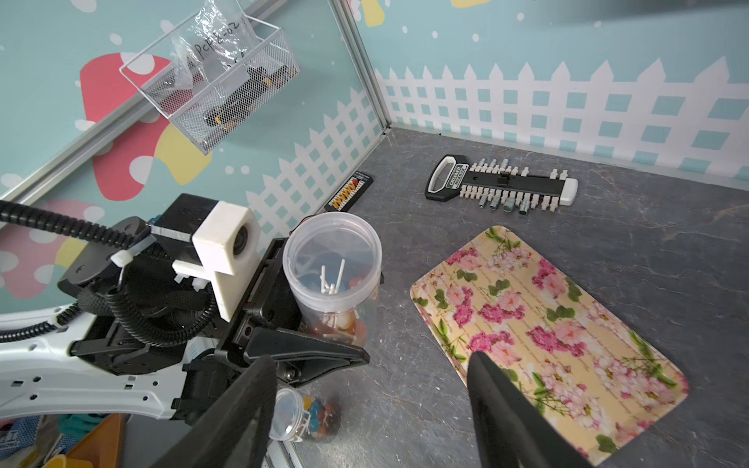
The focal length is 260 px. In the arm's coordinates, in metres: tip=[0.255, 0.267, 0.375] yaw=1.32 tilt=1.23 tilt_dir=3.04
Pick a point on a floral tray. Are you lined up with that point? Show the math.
Floral tray: pixel (495, 301)
Spot straight below the gripper: (479, 453)
Offset right in the image: about 0.075 m
Offset up in the image: about 0.181 m
Image right, in the arm's axes = (cos(yaw), sin(yaw)) = (cos(1.32), sin(1.32)) = (0.248, 0.969)
Image up, in the arm's axes = (-sin(yaw), cos(yaw)) = (-0.969, 0.248)
Move = offset right * image right + offset up * image up = 0.075 * (0.248, 0.969) + 0.181 * (-0.969, 0.248) = (-0.157, 0.118) m
New position = tip + move = (0.255, 0.267) + (-0.157, 0.118) = (0.098, 0.385) m
Length of the move = sqrt((-0.157)^2 + 0.118^2) = 0.196 m
Lined up (within 0.02 m)? 0.196 >= 0.02, so no
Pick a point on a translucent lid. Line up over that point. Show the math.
Translucent lid: pixel (331, 238)
Spot straight below the gripper: (479, 453)
Offset right in the image: about -0.027 m
Offset up in the image: about 0.075 m
Image right, in the arm's axes = (cos(yaw), sin(yaw)) = (cos(1.32), sin(1.32)) = (0.248, 0.969)
Image up, in the arm's axes = (-sin(yaw), cos(yaw)) = (-0.969, 0.248)
Move = offset right * image right + offset up * image up = -0.027 * (0.248, 0.969) + 0.075 * (-0.969, 0.248) = (-0.079, -0.008) m
New position = tip + move = (0.255, 0.267) + (-0.079, -0.008) = (0.176, 0.259) m
Length of the move = sqrt((-0.079)^2 + (-0.008)^2) = 0.079 m
Lined up before the move (within 0.02 m)? 0.079 >= 0.02, so no
